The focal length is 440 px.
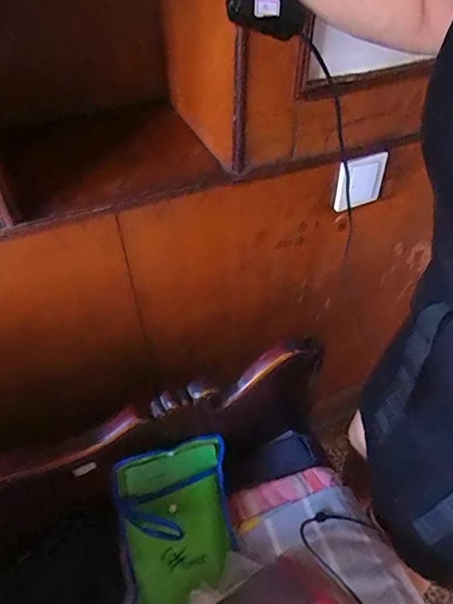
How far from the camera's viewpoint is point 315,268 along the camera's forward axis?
849mm

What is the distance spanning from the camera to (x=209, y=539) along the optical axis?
0.634 meters

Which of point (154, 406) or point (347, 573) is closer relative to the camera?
point (154, 406)

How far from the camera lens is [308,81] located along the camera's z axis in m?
0.572

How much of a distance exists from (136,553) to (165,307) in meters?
0.377

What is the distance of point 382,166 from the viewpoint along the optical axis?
723 mm

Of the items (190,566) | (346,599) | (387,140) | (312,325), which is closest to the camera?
(346,599)

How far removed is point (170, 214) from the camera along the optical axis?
23.84 inches

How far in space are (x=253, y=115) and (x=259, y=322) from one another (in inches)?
16.48

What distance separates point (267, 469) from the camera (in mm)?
790

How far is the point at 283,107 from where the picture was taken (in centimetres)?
58.1

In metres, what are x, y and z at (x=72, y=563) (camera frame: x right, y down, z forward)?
(-0.229, 0.391, 0.656)

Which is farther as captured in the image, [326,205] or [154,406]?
[326,205]

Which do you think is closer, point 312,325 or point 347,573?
point 347,573

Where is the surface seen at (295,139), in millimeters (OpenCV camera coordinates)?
(99, -233, 627)

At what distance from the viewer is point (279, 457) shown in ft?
2.629

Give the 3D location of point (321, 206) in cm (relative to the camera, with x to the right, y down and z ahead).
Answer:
(16.0, -16.1, 73.9)

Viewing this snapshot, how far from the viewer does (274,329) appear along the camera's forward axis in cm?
89.9

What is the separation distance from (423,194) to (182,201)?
19.06 inches

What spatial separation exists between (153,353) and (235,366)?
184 millimetres

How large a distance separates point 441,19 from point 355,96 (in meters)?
0.227

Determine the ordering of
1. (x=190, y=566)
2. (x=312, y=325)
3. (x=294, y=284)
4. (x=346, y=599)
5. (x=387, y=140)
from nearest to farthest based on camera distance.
(x=346, y=599), (x=190, y=566), (x=387, y=140), (x=294, y=284), (x=312, y=325)

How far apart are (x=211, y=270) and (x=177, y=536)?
39.7 centimetres
